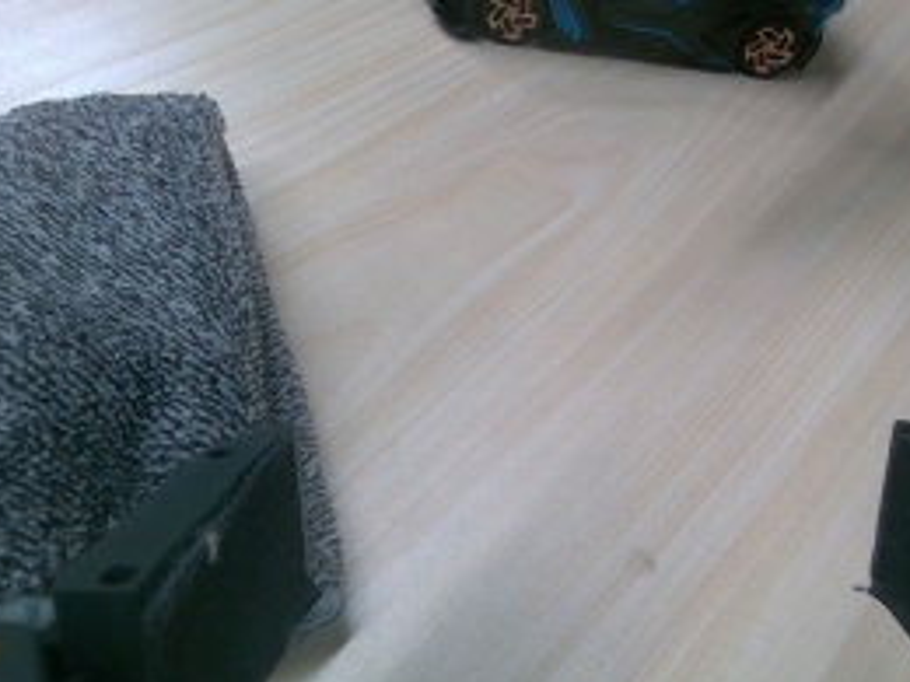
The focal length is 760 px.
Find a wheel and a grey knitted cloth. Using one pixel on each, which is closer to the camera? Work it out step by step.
Wheel: pixel (778, 47), depth ≈ 25.9 cm
Grey knitted cloth: pixel (29, 344), depth ≈ 12.2 cm
Comparison: 12.2 < 25.9
Closer: grey knitted cloth
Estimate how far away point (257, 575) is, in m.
0.09
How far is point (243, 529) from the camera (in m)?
0.08
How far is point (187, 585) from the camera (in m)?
0.07
